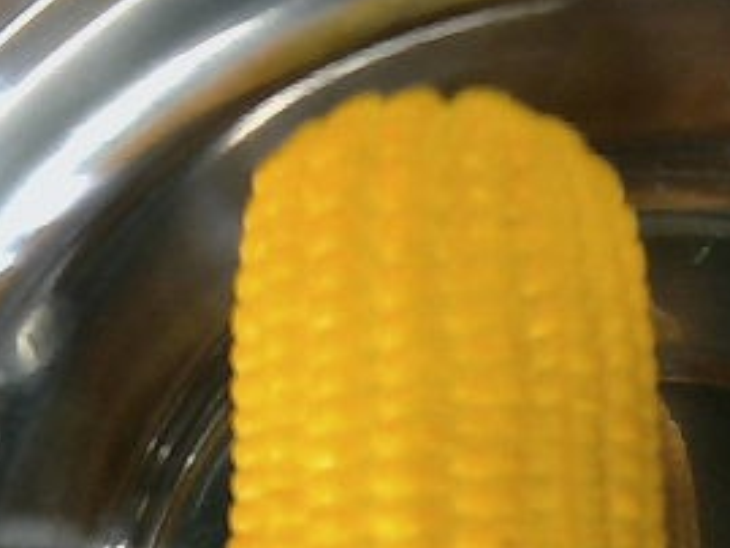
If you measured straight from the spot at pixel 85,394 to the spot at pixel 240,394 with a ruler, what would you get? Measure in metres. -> 0.057
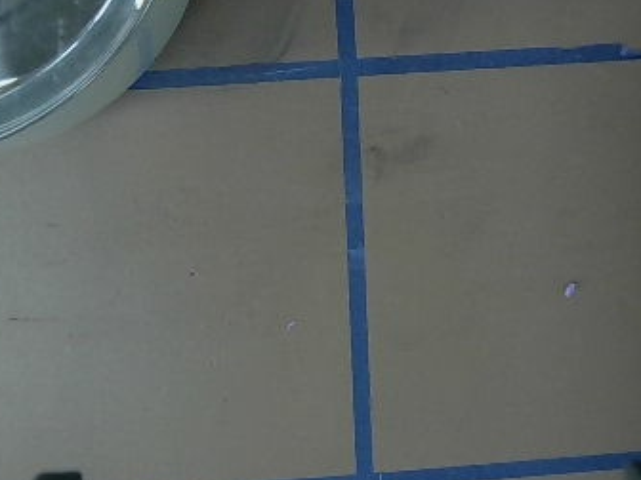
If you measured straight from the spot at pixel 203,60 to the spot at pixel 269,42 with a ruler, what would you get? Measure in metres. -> 0.038
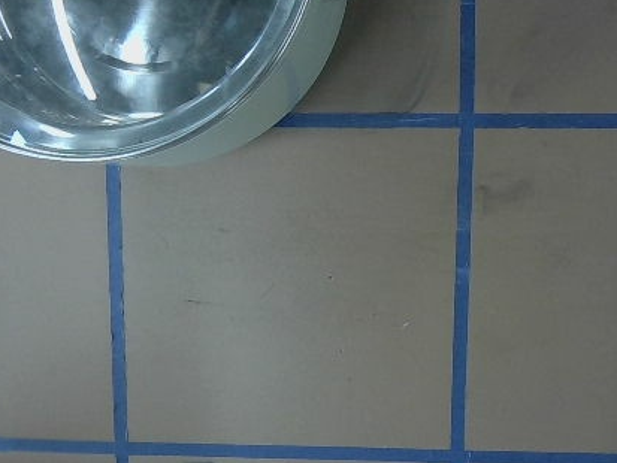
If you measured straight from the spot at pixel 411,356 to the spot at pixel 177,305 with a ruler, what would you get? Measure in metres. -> 0.170
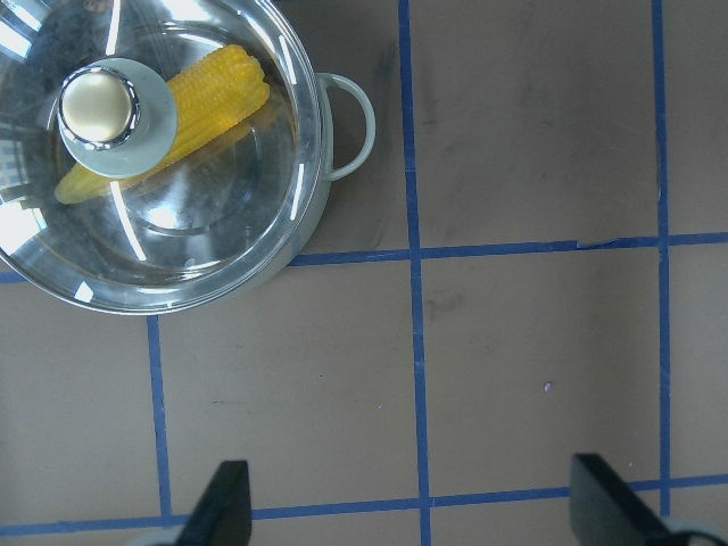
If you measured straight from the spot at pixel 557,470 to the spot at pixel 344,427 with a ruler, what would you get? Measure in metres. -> 0.212
